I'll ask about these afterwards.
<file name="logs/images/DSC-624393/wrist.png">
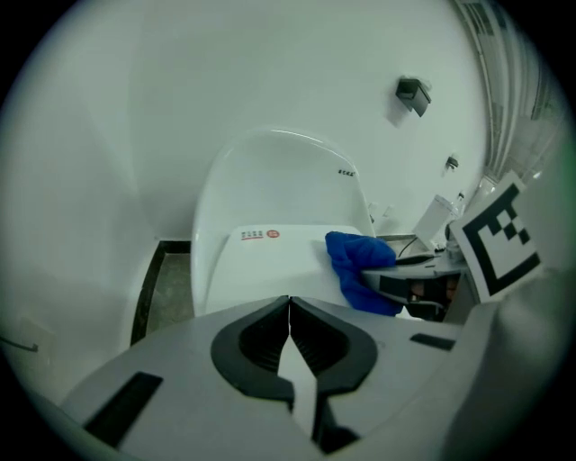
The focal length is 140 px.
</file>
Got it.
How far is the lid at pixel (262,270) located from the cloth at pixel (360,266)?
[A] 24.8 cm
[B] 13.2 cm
[B]
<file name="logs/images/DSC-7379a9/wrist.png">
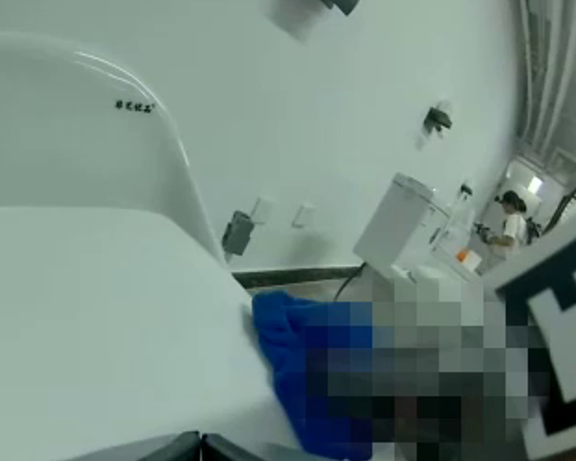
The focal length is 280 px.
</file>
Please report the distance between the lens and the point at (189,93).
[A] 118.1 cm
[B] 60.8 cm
[B]
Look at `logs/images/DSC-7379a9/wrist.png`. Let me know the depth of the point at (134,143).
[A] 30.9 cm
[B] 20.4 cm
[A]
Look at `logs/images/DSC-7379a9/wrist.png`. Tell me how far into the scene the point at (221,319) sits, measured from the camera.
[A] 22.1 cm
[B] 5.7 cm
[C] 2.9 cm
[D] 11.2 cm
[A]
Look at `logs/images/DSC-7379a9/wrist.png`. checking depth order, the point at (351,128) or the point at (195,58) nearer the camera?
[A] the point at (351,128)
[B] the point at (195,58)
[B]
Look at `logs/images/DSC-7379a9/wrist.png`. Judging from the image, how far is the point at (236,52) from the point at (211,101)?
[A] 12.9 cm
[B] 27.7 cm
[A]
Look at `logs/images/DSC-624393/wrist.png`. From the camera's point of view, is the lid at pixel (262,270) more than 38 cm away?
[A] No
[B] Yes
[A]
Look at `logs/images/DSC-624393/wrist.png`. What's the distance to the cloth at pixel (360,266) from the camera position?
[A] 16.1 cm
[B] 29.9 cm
[A]
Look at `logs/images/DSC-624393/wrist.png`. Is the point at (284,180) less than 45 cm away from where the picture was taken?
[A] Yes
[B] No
[A]
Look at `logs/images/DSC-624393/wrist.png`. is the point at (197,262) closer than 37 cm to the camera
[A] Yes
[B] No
[A]
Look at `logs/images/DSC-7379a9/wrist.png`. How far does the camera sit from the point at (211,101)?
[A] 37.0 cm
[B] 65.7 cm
[B]
